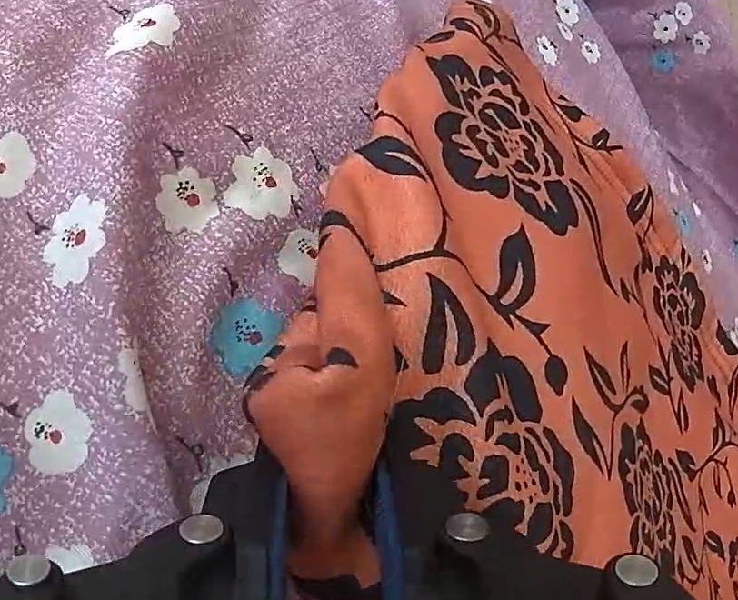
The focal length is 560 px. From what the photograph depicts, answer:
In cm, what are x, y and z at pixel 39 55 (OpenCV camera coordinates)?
(-10.7, -8.1, 14.7)

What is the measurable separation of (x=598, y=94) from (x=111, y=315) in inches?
14.22

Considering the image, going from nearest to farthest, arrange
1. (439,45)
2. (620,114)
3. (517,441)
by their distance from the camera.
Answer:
(517,441)
(439,45)
(620,114)

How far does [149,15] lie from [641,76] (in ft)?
1.387

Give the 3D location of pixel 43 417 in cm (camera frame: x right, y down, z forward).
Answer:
(-8.1, 3.0, 12.0)

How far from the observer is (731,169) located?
0.437 metres

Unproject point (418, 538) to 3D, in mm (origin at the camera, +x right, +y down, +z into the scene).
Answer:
(8, 37, 81)

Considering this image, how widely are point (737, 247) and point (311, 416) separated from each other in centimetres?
53.7

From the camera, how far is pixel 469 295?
171 mm

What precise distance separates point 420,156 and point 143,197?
0.308 ft

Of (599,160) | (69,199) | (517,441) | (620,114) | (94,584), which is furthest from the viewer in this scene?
(620,114)

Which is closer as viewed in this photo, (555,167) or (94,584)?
(94,584)

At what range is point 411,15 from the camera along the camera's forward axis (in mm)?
245

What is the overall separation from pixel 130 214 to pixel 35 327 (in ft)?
0.139

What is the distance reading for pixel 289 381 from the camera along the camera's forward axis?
10.4 centimetres

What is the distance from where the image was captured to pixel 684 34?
388 mm

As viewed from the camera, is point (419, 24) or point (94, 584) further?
point (419, 24)

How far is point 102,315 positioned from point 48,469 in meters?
0.043

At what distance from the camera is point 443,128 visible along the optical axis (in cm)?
20.7

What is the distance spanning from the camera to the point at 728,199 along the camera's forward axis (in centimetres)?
45.6

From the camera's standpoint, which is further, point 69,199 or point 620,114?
point 620,114

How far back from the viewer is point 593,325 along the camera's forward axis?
221mm

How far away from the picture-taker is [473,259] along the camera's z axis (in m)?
0.185
